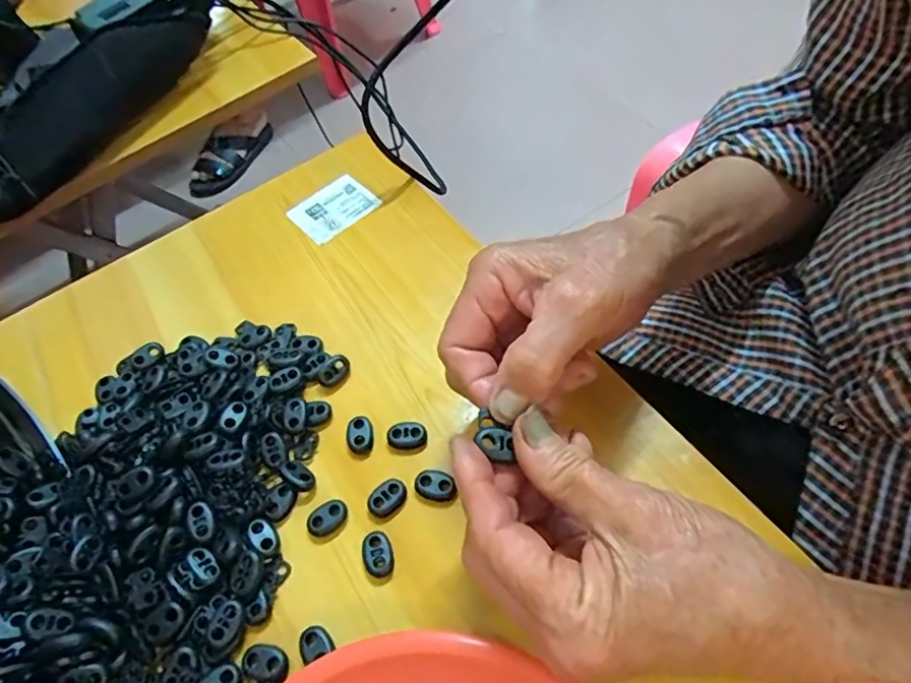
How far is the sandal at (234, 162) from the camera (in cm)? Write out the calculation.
Edges: (266, 121), (203, 198)
Actual size ≈ 22.3 cm
Apparent size = sqrt((266 - 203)^2 + (198 - 121)^2) = 99 px
Focal length ≈ 580 px
Distance = focal length * actual size / apparent size = 580 * 22.3 / 99 = 130.6 cm
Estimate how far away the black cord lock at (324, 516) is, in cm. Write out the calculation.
Edges: (307, 518), (347, 518)
Actual size ≈ 2.1 cm
Apparent size = 347 - 307 = 40 px
Distance = focal length * actual size / apparent size = 580 * 2.1 / 40 = 30.4 cm
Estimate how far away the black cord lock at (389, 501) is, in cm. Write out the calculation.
Edges: (371, 514), (404, 483)
Actual size ≈ 2.4 cm
Apparent size = sqrt((404 - 371)^2 + (514 - 483)^2) = 45 px
Distance = focal length * actual size / apparent size = 580 * 2.4 / 45 = 30.9 cm
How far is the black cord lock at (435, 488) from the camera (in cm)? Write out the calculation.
Edges: (414, 486), (456, 486)
Actual size ≈ 2.2 cm
Apparent size = 456 - 414 = 42 px
Distance = focal length * actual size / apparent size = 580 * 2.2 / 42 = 30.4 cm
